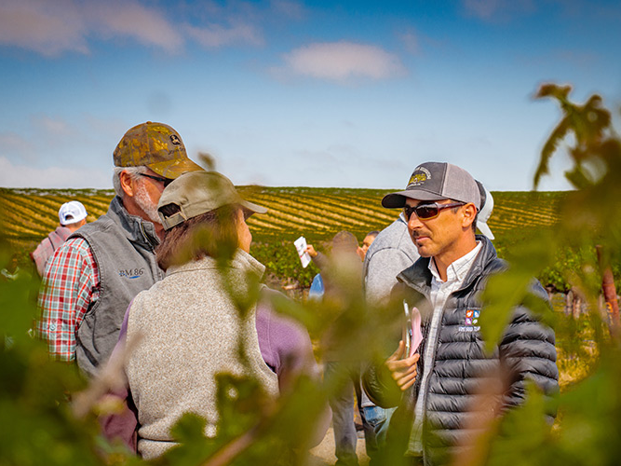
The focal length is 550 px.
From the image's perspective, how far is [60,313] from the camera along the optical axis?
2629mm

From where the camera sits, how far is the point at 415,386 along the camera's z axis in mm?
2980

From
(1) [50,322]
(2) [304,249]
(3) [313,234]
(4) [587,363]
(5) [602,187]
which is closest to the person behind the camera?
(5) [602,187]

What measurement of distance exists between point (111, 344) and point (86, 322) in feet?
0.57

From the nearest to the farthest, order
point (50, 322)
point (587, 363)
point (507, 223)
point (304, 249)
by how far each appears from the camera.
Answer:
point (587, 363) → point (507, 223) → point (50, 322) → point (304, 249)

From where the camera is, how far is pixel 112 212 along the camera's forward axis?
10.1ft

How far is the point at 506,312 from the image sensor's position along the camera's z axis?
1.11 feet

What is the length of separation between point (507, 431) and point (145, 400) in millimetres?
1926

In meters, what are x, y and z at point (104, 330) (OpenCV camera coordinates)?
(-1.04, 0.49, 2.75)

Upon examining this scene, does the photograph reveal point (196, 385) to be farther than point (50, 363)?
Yes

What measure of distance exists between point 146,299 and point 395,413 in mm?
1918

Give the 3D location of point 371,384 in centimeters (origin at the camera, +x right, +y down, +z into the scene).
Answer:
(33, 82, 298)

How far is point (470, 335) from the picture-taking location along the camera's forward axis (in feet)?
9.04

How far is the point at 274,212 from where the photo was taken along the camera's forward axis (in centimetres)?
3972

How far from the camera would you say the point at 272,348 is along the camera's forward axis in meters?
2.12

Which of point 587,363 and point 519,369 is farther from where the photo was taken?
point 519,369

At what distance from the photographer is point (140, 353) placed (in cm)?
208

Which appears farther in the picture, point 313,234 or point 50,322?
point 313,234

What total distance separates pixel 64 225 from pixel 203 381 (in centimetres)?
377

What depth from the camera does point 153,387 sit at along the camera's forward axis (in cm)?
208

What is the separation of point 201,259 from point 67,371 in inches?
70.3

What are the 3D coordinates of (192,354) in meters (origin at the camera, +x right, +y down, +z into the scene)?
(-0.45, 0.46, 2.07)

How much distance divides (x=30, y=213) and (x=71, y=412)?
0.80m
